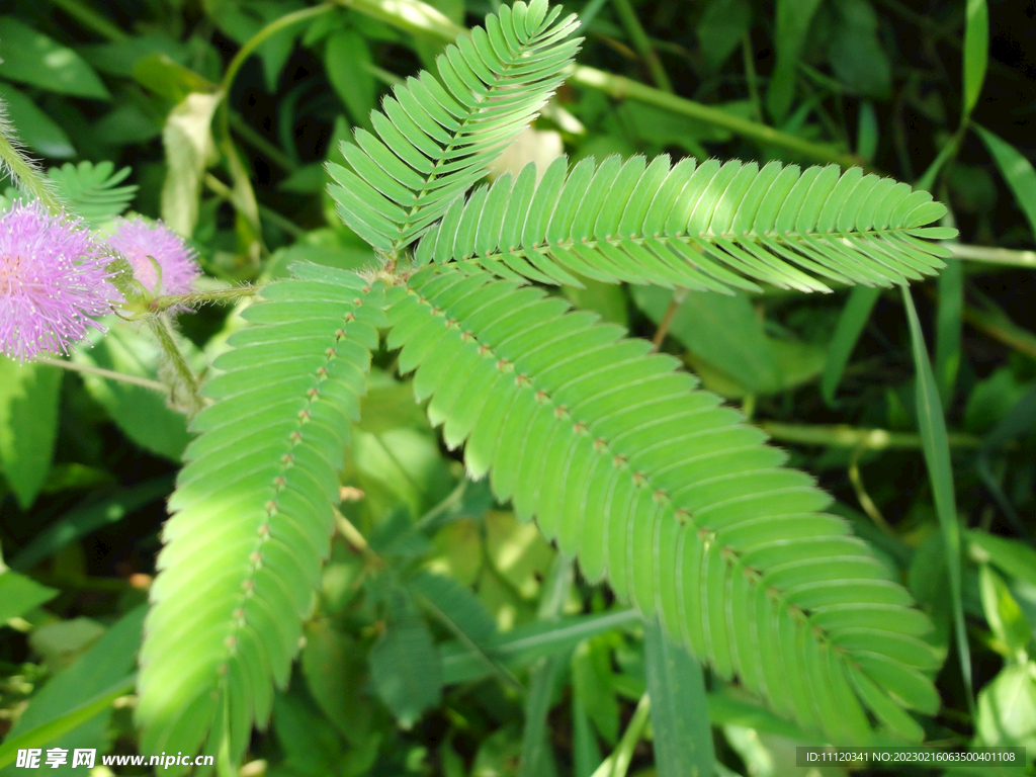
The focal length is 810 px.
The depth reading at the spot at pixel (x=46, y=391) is 0.116m.
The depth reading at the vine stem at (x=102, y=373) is 0.091m.
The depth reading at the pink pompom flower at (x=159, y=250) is 0.090m.
